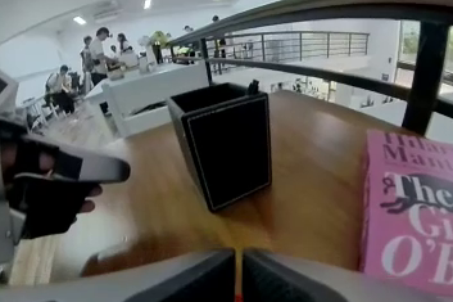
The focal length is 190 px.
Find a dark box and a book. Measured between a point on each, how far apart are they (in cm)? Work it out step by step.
Dark box: pixel (221, 125), depth ≈ 17.1 cm
Book: pixel (412, 189), depth ≈ 15.7 cm
Gap in the image plane ≈ 20.4 cm
Depth gap = 17.1 - 15.7 = 1.4 cm
Distance = √(gap in the image plane² + depth gap²) = √(20.4² + 1.4²) = 20.4 cm
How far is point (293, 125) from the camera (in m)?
0.376
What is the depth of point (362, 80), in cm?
43.4
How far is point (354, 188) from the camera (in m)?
0.216
